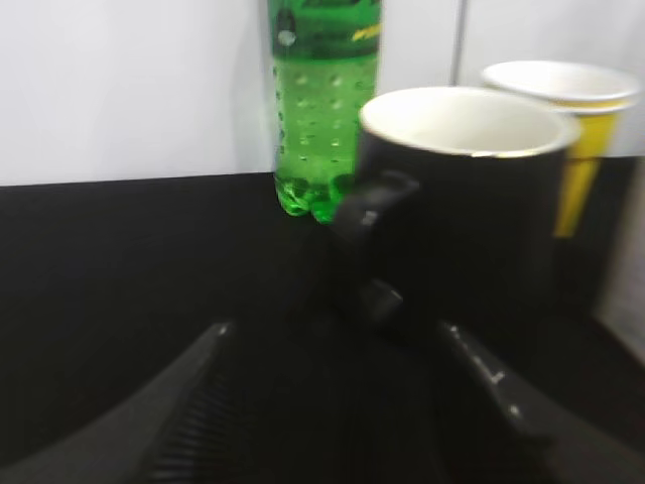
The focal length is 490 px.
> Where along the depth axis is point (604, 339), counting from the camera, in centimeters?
approx. 19.8 cm
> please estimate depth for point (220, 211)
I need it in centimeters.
approx. 28.5 cm
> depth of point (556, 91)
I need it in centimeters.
approx. 26.0 cm
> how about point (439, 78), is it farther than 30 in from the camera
nope
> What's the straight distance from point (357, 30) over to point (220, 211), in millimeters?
approx. 123 mm
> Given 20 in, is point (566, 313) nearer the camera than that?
yep
